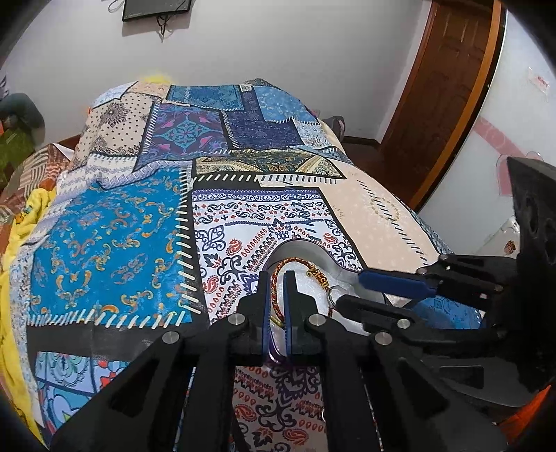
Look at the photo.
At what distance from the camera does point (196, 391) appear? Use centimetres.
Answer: 4.3 centimetres.
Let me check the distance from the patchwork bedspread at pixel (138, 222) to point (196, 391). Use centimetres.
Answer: 20.8 centimetres.
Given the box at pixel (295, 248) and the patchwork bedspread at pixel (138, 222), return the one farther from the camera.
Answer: The patchwork bedspread.
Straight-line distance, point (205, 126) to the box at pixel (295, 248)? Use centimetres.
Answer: 41.4 centimetres.
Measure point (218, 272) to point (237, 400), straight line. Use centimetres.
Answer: 10.7 centimetres.
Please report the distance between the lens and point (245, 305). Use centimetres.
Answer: 9.2 centimetres.
